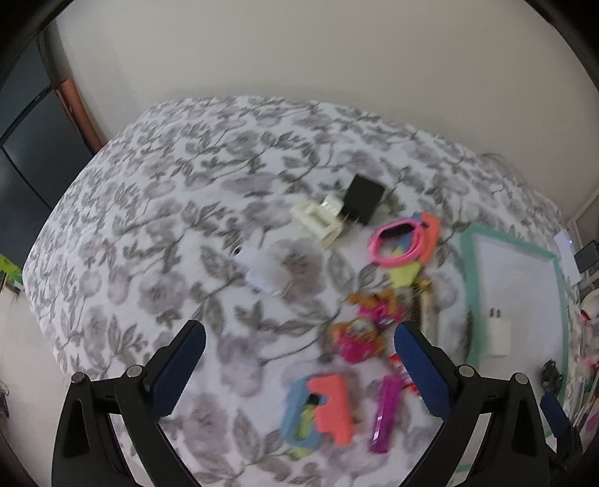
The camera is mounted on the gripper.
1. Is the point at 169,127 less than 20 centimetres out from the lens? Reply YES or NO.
NO.
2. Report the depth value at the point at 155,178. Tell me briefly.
Its depth is about 33.3 centimetres.
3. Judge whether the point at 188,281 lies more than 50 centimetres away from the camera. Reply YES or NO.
NO.
